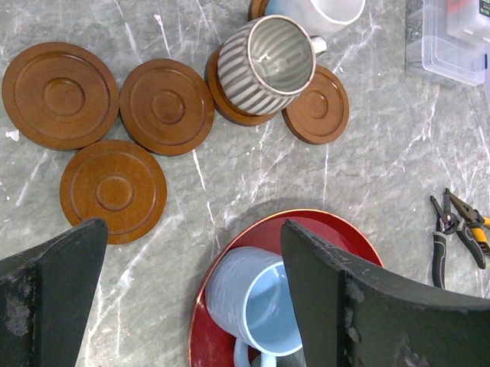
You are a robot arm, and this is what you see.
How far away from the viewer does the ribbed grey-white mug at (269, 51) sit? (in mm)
383 mm
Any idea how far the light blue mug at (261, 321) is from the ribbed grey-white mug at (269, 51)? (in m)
0.305 m
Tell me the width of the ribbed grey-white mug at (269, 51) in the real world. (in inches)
3.8 in
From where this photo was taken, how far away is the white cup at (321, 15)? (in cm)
35.1 cm
